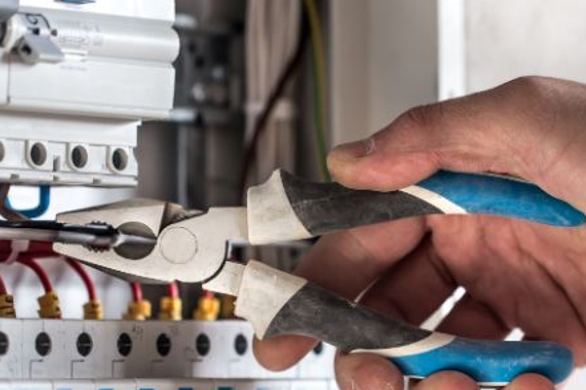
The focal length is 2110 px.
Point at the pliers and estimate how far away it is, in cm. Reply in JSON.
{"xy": [304, 299], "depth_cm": 65.5}
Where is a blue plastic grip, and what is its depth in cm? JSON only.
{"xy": [490, 360], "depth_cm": 66.8}
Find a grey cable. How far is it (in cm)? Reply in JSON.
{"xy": [5, 231], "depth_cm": 64.2}
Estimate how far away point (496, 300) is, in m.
0.754
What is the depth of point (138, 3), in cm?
63.1
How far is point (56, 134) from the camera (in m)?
0.627
